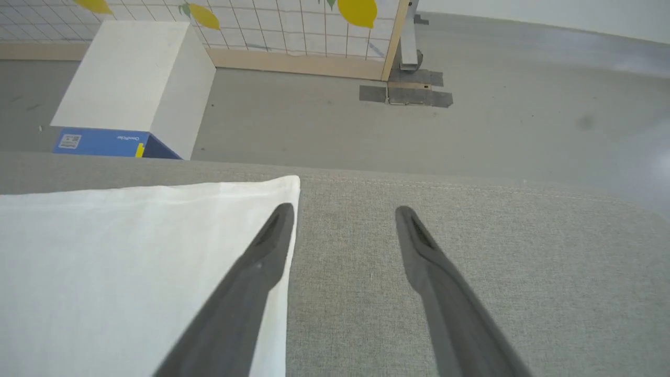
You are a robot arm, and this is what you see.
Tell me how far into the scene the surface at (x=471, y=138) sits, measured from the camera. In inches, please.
Roughly 25.6 inches.
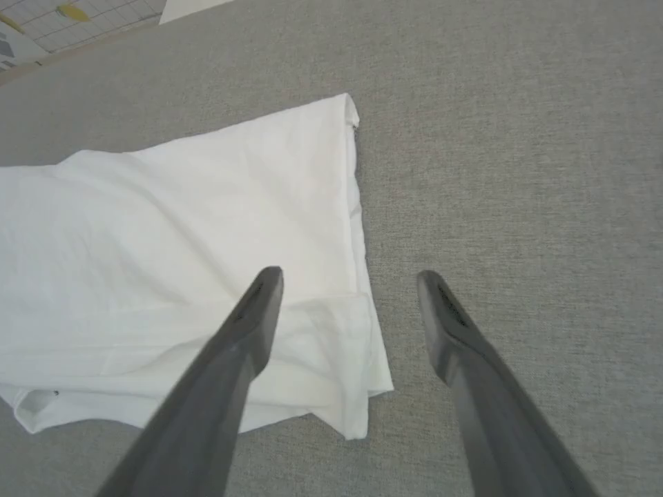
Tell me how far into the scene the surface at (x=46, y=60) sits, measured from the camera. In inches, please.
Roughly 42.6 inches.
